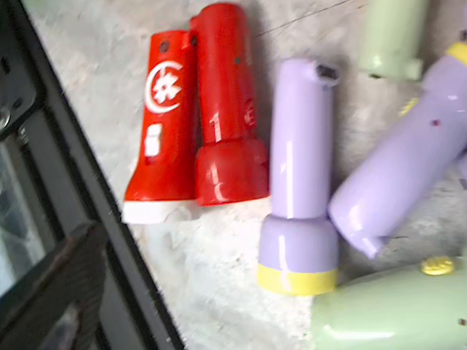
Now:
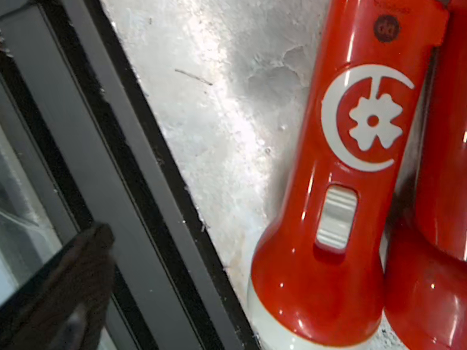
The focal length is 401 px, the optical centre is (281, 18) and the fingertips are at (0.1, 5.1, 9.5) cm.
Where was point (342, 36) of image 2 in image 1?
[150, 58]
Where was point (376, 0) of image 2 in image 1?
[160, 37]
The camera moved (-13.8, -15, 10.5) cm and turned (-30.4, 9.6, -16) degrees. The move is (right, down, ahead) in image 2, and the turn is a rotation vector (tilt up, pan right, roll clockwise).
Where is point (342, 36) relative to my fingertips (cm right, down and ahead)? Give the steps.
Same point in image 1: (150, 58)
Lens distortion: small
Corrected for the turn = (150, 58) rotated by (30.4, -9.6, 16) degrees = (74, -230)
Shift in x = 74 − 342 = -268 px
Pixels from centre = 74 − 281 = -207 px
Depth = (focal length × move right − pixels from centre × move ahead) ÷ shift = (401 × (-13.8) − (-207) × 10.5) ÷ (-268) = (-5533.8 − (-2173.5)) ÷ (-268) = -3360.3 ÷ (-268) = 12.5 cm
Right of the camera = (x − centre x) × depth ÷ focal length = (342 − 281) × 12.5 ÷ 401 = 1.9 cm
Down from the camera = (y − centre y) × depth ÷ focal length = (36 − 18) × 12.5 ÷ 401 = 0.6 cm
Offset = (right, down, depth) − fingertips = (1.9, 0.6, 12.5) − (0.1, 5.1, 9.5) = (1.8, -4.5, 3.0) cm
If I closed now, would that point be between the fingertips? no
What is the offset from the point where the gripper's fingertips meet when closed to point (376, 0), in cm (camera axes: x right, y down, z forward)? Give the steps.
Same point in image 1: (160, 37)
Lens distortion: small
Corrected for the turn = (160, 37) rotated by (30.4, -9.6, 16) degrees = (88, -255)
Shift in x = 88 − 376 = -288 px
Pixels from centre = 88 − 281 = -193 px
Depth = (focal length × move right − pixels from centre × move ahead) ÷ shift = (401 × (-13.8) − (-193) × 10.5) ÷ (-288) = (-5533.8 − (-2026.5)) ÷ (-288) = -3507.3 ÷ (-288) = 12.2 cm
Right of the camera = (x − centre x) × depth ÷ focal length = (376 − 281) × 12.2 ÷ 401 = 2.9 cm
Down from the camera = (y − centre y) × depth ÷ focal length = (0 − 18) × 12.2 ÷ 401 = -0.5 cm
Offset = (right, down, depth) − fingertips = (2.9, -0.5, 12.2) − (0.1, 5.1, 9.5) = (2.8, -5.6, 2.7) cm
If I closed now, would that point be between the fingertips? no
